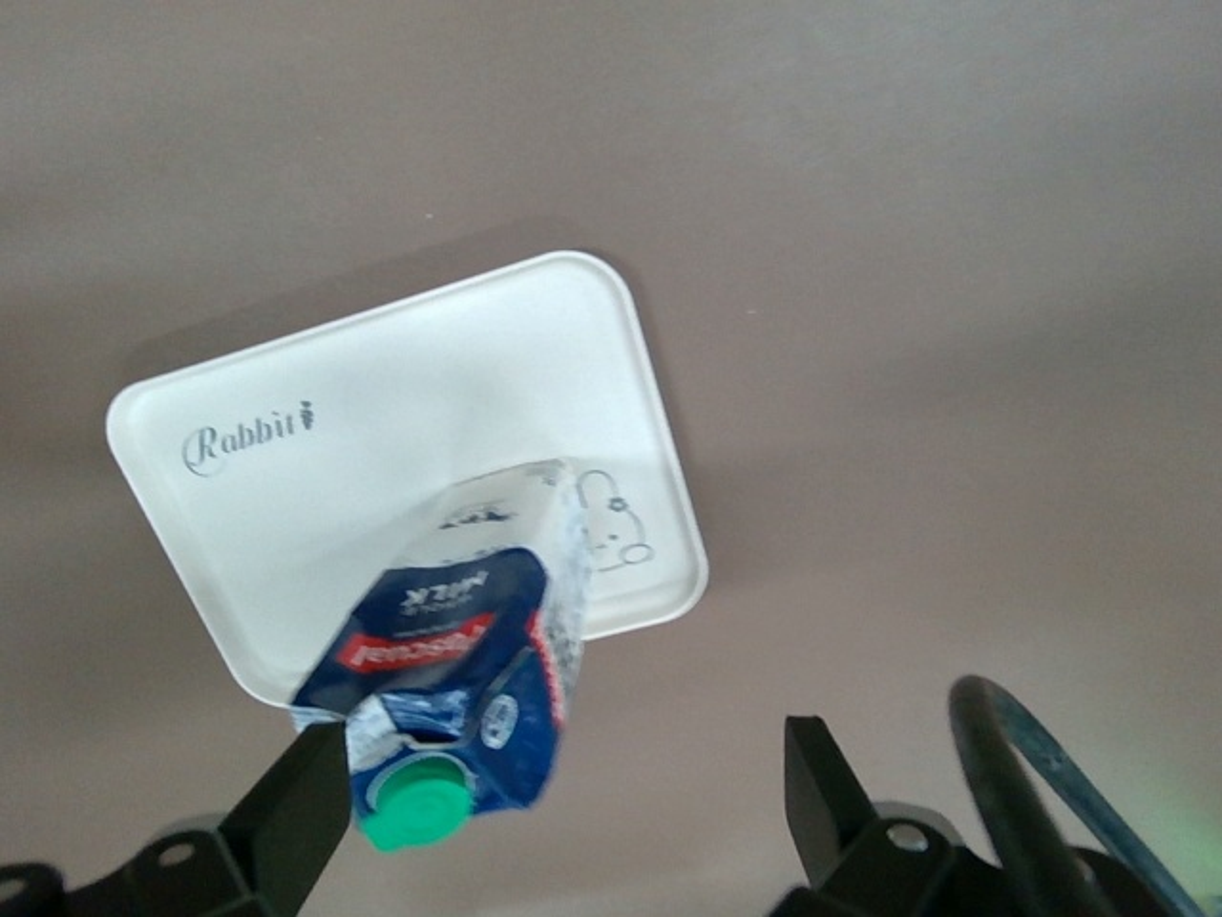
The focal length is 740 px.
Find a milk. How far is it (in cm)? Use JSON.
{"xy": [468, 660], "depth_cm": 25.0}
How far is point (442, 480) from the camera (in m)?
0.420
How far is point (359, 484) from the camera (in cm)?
42.2
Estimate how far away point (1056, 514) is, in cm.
41.7
